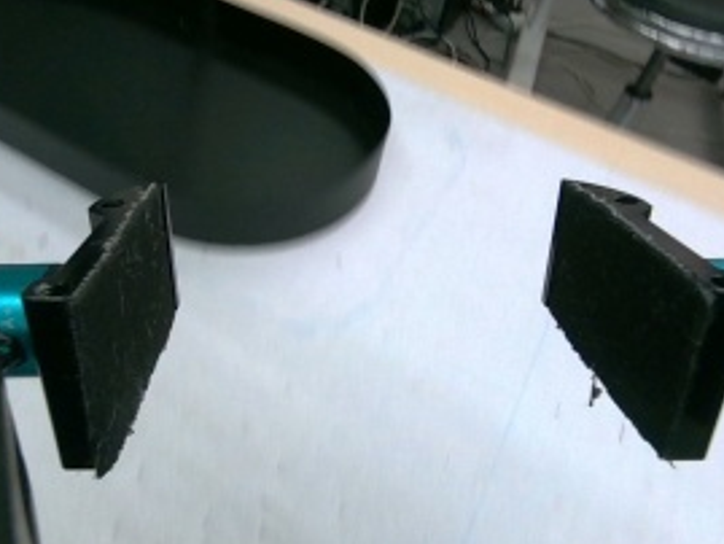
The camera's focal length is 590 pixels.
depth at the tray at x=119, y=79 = 12.8 inches
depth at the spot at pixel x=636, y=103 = 42.4 inches
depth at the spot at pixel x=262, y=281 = 10.0 inches
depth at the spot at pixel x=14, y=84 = 12.2 inches
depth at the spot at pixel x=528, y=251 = 11.6 inches
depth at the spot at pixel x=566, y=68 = 69.8 inches
